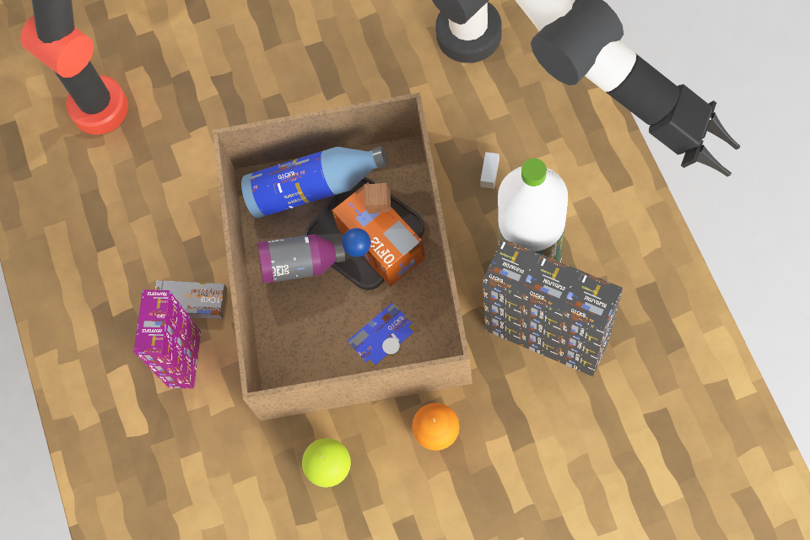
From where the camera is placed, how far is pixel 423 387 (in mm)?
1675

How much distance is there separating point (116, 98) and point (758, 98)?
1.469m

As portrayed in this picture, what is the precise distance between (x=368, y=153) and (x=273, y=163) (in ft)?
0.597

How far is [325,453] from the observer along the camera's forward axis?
5.300 feet

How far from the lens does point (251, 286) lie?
177.0cm

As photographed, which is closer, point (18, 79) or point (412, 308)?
point (412, 308)

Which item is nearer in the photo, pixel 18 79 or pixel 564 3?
pixel 564 3

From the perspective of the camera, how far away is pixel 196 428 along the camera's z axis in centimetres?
170.4

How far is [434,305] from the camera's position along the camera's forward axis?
1.737m

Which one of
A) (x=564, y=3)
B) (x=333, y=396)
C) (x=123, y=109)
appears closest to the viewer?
(x=564, y=3)

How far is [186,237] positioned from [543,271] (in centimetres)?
57.6

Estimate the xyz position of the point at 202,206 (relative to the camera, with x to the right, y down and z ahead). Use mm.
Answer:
(-304, -95, 1825)

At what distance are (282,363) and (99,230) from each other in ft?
1.169

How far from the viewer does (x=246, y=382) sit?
1.600 meters

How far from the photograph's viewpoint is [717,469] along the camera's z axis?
1627mm

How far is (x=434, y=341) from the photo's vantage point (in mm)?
1718

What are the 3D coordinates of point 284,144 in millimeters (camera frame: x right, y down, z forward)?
(-177, -184, 1794)
